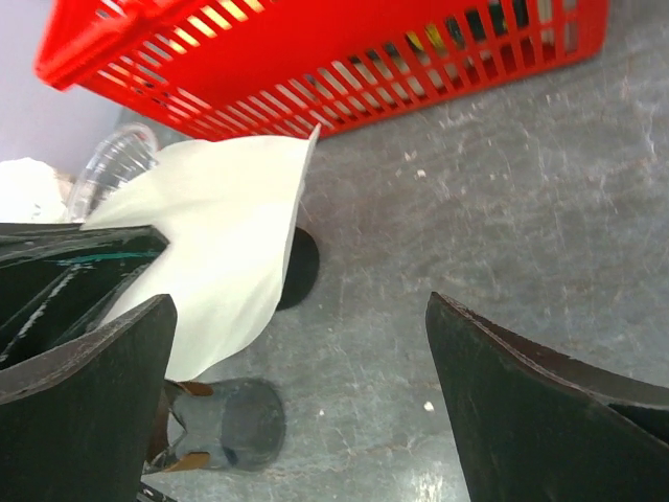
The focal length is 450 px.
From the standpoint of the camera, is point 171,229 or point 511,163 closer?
point 171,229

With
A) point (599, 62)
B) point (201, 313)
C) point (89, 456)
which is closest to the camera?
point (89, 456)

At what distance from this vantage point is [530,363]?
0.090 meters

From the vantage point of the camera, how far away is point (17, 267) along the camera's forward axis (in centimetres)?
15.4

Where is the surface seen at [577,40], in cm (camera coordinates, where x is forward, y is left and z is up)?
(34.6, -18.1, 15.7)

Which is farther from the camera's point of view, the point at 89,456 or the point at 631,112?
the point at 631,112

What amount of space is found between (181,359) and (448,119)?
34.2 centimetres

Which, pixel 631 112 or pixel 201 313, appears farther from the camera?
pixel 631 112

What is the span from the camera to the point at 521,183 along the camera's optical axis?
0.369 metres

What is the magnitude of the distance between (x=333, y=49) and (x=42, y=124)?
62.8 centimetres

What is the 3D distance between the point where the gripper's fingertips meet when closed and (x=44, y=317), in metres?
0.103

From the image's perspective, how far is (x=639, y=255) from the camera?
1.024 feet

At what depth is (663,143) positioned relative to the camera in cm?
32.6

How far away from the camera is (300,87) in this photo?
0.410 m

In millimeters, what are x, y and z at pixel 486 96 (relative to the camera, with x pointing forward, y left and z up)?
(410, -135, 137)

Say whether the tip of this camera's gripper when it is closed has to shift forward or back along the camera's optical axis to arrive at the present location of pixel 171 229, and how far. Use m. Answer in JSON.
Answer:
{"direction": "forward", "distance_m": 0.036}

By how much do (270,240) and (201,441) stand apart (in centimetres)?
24.8

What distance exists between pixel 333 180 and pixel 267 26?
181 mm

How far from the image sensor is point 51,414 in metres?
0.074

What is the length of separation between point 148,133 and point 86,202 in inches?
3.35

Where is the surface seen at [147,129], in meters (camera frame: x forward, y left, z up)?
(0.294, 0.125, 0.082)

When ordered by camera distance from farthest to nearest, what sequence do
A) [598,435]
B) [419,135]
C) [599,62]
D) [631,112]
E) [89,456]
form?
[419,135]
[599,62]
[631,112]
[89,456]
[598,435]

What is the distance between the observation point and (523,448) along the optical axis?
0.287ft

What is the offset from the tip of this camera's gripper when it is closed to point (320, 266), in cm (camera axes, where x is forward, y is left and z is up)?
(29.9, 0.3, 0.3)

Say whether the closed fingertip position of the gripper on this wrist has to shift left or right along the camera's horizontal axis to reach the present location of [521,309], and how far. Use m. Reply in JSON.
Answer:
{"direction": "right", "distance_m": 0.148}

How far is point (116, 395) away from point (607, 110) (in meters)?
0.386

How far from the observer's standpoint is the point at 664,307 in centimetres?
29.6
